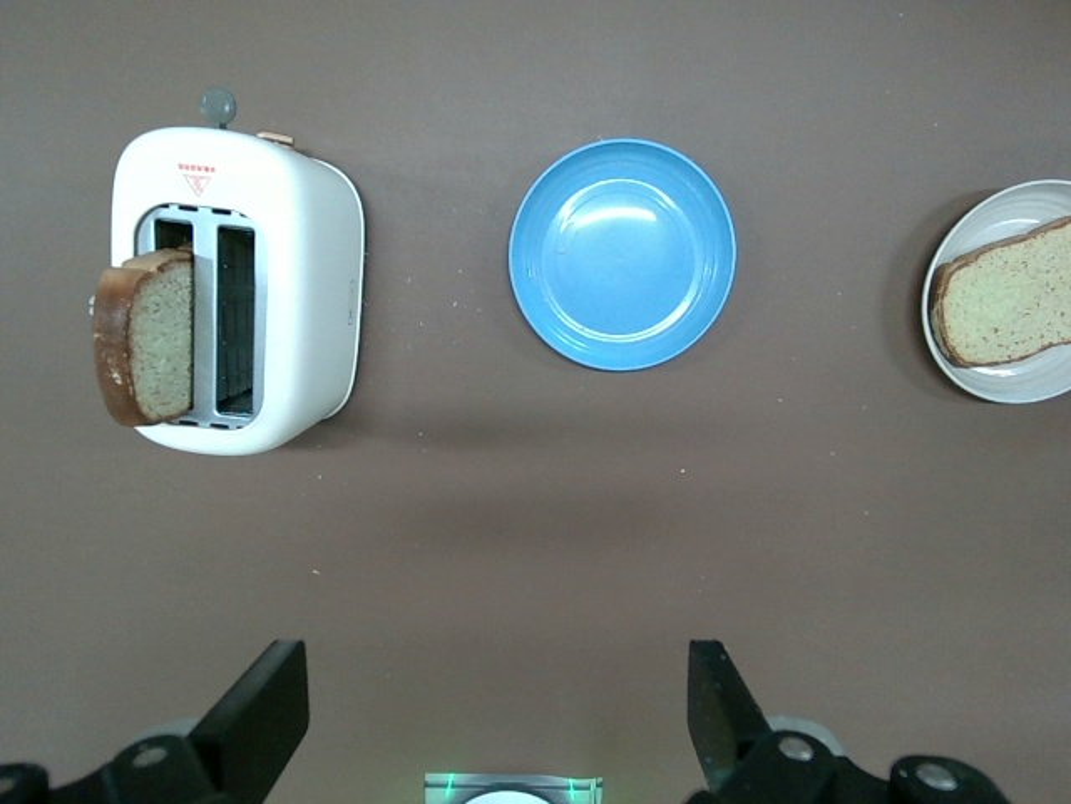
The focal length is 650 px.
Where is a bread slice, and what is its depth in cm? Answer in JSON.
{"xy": [143, 305], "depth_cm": 38.1}
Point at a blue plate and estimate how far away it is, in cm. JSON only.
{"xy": [623, 242], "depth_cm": 57.9}
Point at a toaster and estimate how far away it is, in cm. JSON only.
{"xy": [270, 216], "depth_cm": 42.5}
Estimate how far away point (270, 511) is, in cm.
63.9
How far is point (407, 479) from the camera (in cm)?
63.3
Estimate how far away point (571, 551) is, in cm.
65.1
